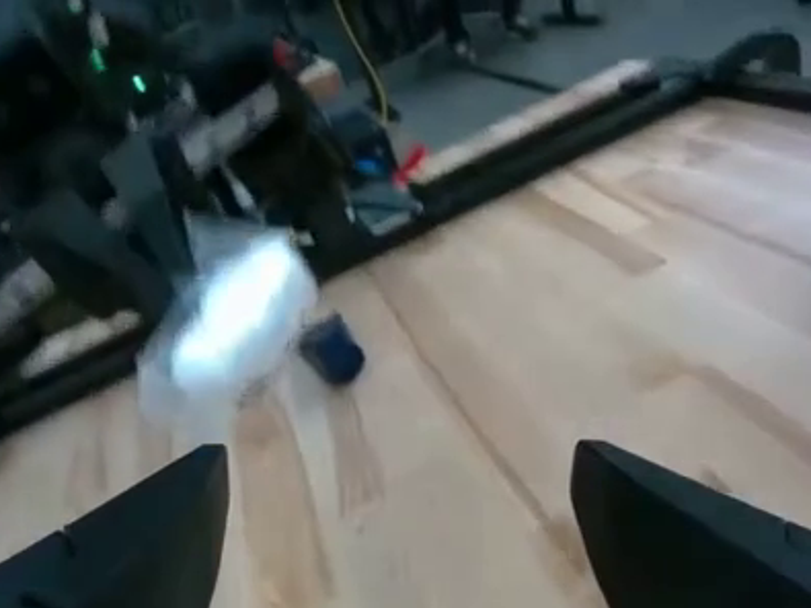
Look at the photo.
tool tip to the packet @ [237, 309]	11.6 centimetres
